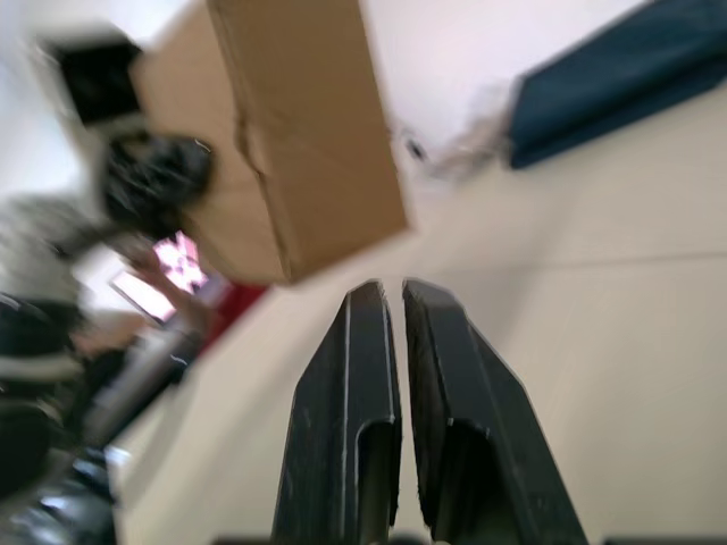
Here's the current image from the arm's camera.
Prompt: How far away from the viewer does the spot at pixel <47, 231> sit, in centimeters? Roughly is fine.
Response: around 26 cm

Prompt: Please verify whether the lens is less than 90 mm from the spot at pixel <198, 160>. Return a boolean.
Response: false

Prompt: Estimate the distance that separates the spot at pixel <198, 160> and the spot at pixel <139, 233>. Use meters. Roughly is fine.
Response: around 0.08 m

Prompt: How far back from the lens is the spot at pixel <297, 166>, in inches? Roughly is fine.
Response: around 6 in

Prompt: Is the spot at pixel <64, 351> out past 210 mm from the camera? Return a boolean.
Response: true

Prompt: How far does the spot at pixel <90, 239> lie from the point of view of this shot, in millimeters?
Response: around 255 mm

